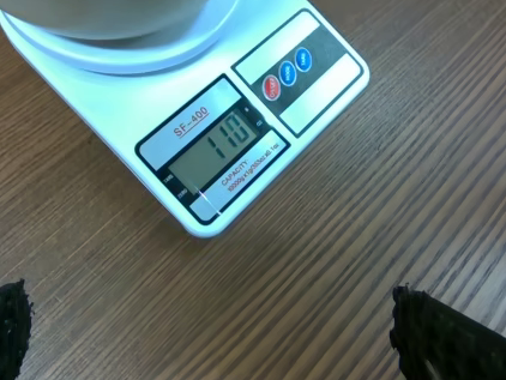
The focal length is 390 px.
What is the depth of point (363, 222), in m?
0.23
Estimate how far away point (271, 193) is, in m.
0.23
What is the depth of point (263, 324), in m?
0.20
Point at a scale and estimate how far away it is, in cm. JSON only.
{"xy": [206, 97], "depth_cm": 21.4}
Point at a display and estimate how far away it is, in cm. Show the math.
Position in the image: (233, 134)
Edge pixels: (181, 181), (246, 122)
Size in the image = √((246 - 181)² + (181 - 122)²) = 88 px
Physical size ≈ 5.0 cm
Distance = focal length · physical size / size in the image = 390 · 5.0 / 88 = 22.2 cm
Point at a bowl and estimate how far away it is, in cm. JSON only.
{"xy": [102, 5], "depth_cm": 14.6}
